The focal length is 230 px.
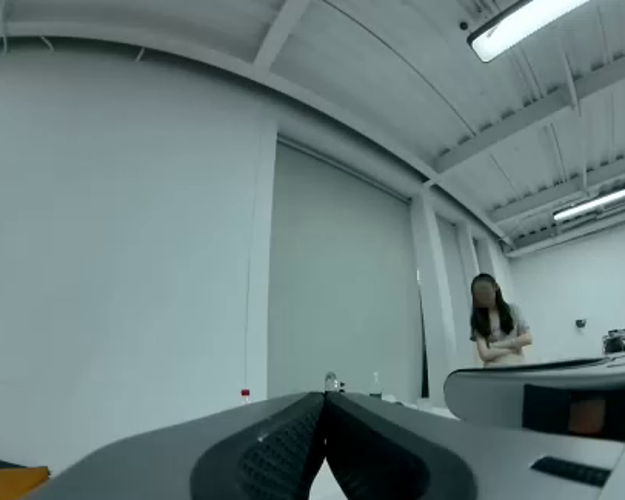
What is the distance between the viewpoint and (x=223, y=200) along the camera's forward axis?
1.139 meters

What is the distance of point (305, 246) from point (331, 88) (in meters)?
1.344

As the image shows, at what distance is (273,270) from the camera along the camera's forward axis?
4.476 feet

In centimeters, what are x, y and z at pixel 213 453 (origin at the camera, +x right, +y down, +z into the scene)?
(-2.9, 5.6, 4.8)

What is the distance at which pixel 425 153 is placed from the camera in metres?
2.348

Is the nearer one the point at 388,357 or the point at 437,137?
the point at 388,357

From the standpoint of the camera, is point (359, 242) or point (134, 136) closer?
point (134, 136)

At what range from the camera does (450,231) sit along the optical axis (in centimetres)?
296.2

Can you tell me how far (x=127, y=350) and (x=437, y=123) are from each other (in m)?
2.822

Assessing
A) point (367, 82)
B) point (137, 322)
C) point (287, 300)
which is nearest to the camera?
point (137, 322)

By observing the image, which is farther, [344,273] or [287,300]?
[344,273]

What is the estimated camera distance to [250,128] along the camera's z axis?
4.552ft

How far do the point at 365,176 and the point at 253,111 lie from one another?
118.3cm

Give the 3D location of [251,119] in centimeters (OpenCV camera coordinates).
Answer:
(-39.5, -85.4, 142.3)

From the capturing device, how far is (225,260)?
1.041 meters

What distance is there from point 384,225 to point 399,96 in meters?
1.162

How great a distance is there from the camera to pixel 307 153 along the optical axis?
185.6 centimetres

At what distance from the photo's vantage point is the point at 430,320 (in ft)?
6.639

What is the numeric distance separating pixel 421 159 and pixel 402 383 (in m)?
2.133

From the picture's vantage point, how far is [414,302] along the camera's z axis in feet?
6.837

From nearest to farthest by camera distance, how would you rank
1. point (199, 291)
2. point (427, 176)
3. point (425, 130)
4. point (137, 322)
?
point (137, 322), point (199, 291), point (425, 130), point (427, 176)

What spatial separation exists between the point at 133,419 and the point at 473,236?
14.418 feet

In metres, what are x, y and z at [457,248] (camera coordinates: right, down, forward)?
(2.051, -0.066, 2.959)
